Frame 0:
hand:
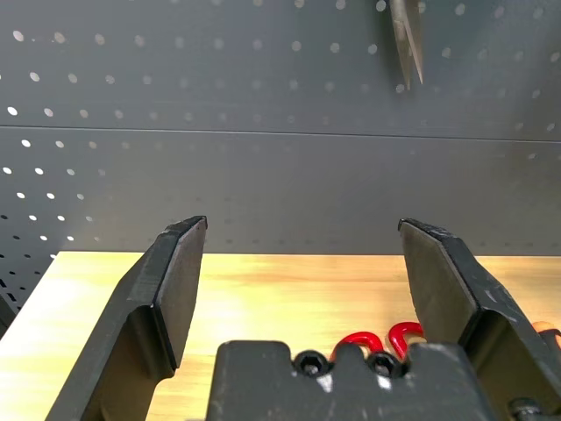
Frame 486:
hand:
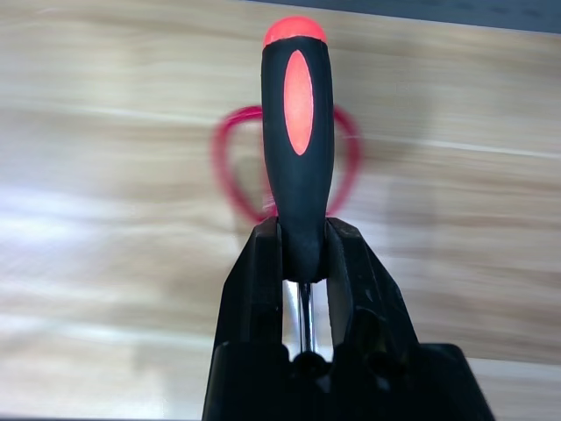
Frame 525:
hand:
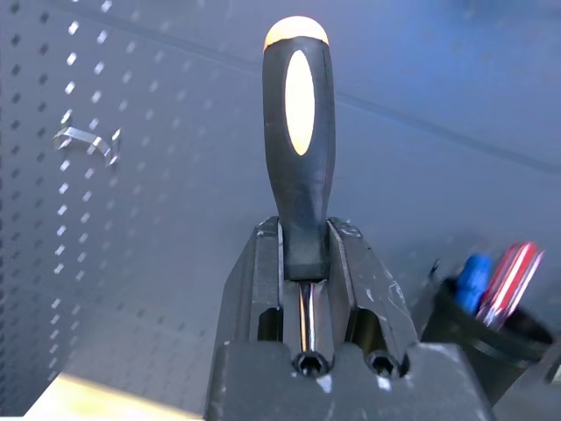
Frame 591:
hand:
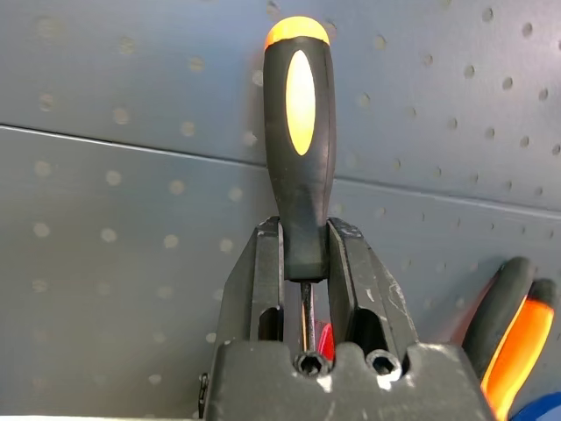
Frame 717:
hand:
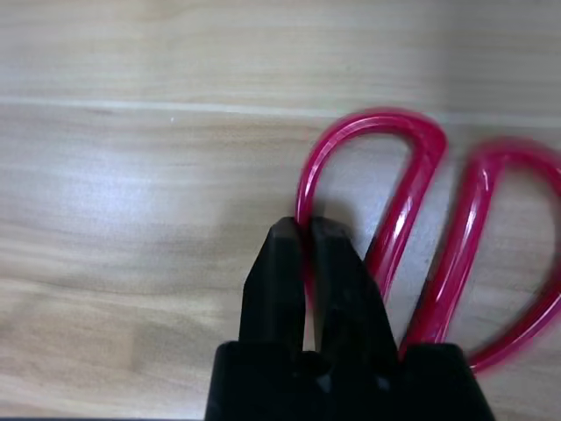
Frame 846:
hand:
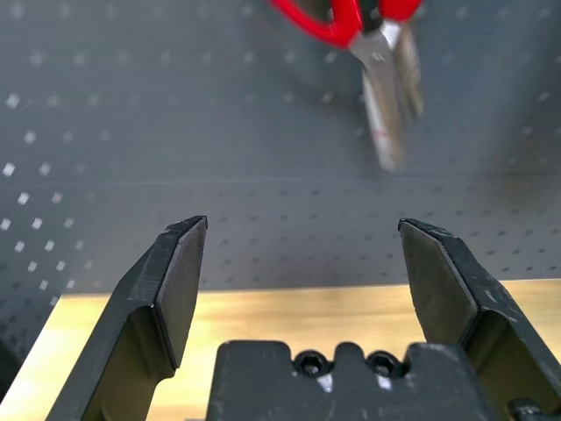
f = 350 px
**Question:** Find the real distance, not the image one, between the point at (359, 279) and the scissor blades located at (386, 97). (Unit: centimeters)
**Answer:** 18.0

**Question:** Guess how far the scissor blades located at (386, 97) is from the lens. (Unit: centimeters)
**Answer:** 20.3

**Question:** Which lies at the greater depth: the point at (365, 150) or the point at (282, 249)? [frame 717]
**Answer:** point at (365, 150)

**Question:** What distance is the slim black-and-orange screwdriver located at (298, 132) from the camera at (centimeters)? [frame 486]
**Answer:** 10.9

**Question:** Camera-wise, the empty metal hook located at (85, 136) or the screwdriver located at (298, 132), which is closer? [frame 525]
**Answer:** screwdriver

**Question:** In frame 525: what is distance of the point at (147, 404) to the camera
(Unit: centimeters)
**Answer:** 43.2

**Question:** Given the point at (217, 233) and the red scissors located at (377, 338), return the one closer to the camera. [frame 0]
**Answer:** red scissors located at (377, 338)

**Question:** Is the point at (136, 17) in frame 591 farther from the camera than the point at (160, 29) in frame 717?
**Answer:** nope

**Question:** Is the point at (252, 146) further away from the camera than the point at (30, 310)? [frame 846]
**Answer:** nope

